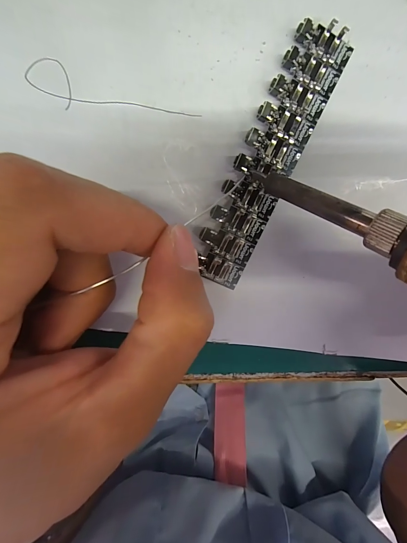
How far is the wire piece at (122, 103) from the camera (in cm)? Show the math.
Edges: (43, 57), (200, 117)
Physical size: about 6.6 cm
Size in the image = sqrt((200 - 43)^2 + (117 - 57)^2) = 168 px
Focal length: about 280 px
Distance = focal length * physical size / size in the image = 280 * 6.6 / 168 = 11.0 cm
